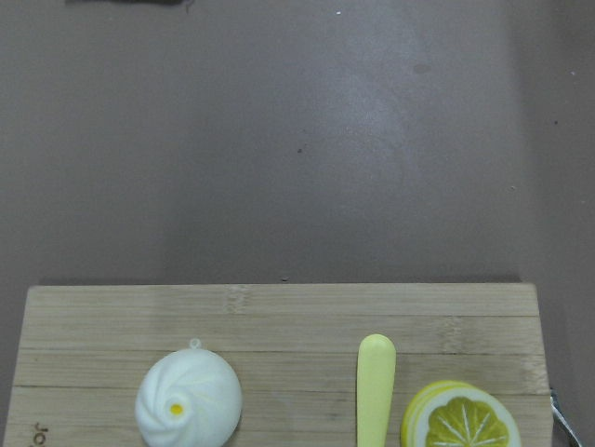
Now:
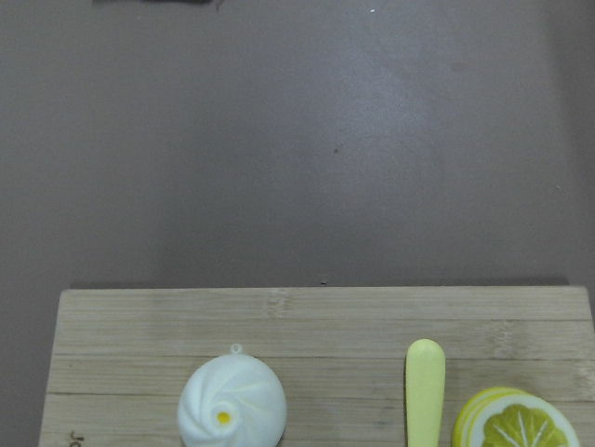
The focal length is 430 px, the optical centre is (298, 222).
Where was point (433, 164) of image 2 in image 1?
[393, 164]
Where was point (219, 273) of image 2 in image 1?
[184, 270]
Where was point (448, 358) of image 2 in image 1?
[399, 352]
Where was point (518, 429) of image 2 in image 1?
[461, 421]
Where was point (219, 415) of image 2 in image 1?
[172, 407]
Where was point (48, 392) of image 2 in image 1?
[15, 385]
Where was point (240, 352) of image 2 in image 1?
[198, 347]
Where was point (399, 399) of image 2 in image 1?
[351, 391]
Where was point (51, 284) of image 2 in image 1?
[20, 280]
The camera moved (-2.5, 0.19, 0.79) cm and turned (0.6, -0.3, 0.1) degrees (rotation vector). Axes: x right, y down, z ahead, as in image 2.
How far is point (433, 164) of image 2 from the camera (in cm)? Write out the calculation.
Same point in image 1: (393, 164)
Lens distortion: small
Corrected for the turn = (393, 164) rotated by (-0.6, 0.3, -0.1) degrees = (395, 168)
Shift in x = 395 - 433 = -38 px
Pixels from centre = 395 - 298 = 97 px
Depth = (focal length * move right - pixels from centre * move ahead) / shift = (430 * (-2.5) - 97 * 0.79) / (-38) = (-1075 - 76.63) / (-38) = -1151.63 / (-38) = 30.3 cm
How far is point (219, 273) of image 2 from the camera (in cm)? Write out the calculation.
Same point in image 1: (184, 270)
Lens distortion: small
Corrected for the turn = (184, 270) rotated by (-0.6, 0.3, -0.1) degrees = (186, 275)
Shift in x = 186 - 219 = -33 px
Pixels from centre = 186 - 298 = -112 px
Depth = (focal length * move right - pixels from centre * move ahead) / shift = (430 * (-2.5) - (-112) * 0.79) / (-33) = (-1075 - (-88.48)) / (-33) = -986.52 / (-33) = 29.9 cm
